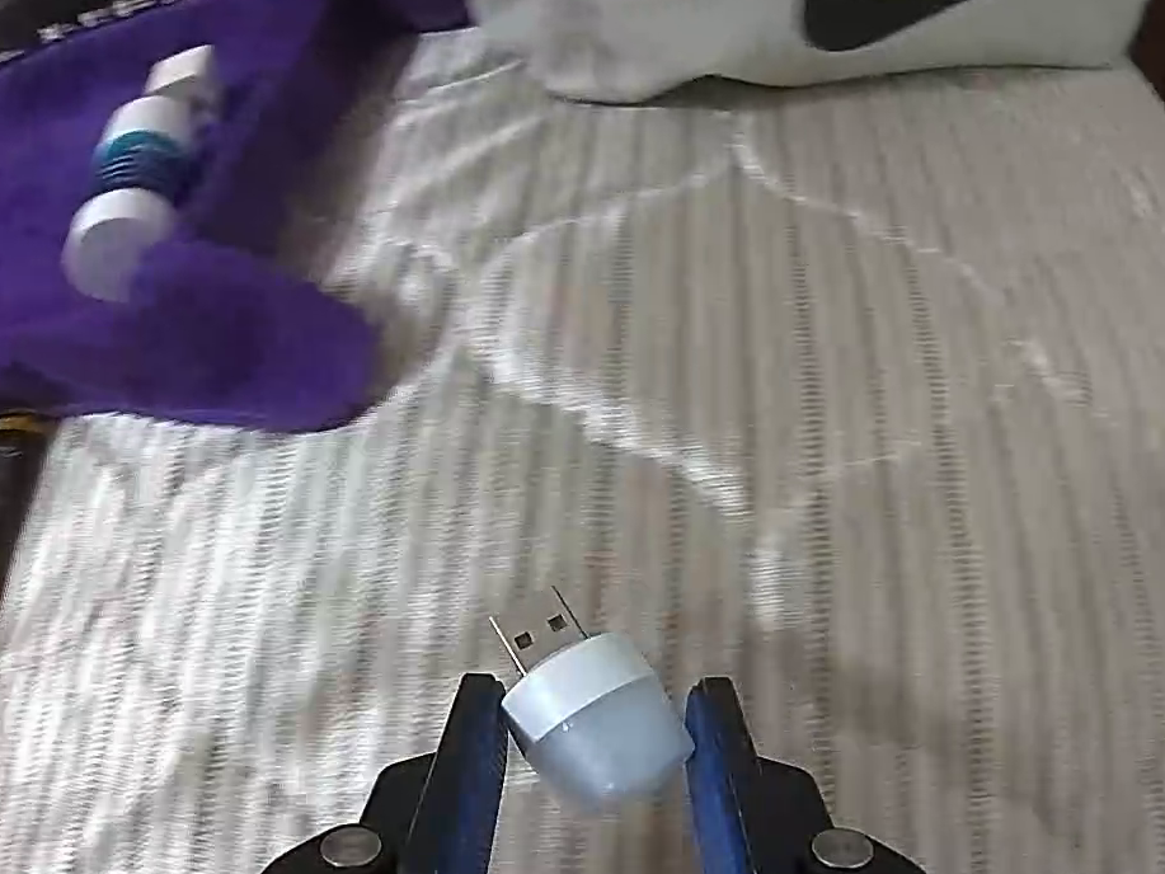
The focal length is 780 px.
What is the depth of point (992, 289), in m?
0.20
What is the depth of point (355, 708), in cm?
15.3
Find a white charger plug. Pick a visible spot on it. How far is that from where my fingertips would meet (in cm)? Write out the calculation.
Where the fingertips would meet: pixel (603, 715), depth: about 12.9 cm
White charger plug: pixel (591, 715), depth: about 10.5 cm
Ahead = object depth - fingertip depth = 10.5 - 12.9 = -2.4 cm
Right of the fingertips: about -0.2 cm
Down from the fingertips: about -0.7 cm
Total distance = sqrt(ahead^2 + right^2 + down^2) = sqrt((-2.4)^2 + (-0.2)^2 + (-0.7)^2) = 2.5 cm
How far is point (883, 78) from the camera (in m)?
0.25
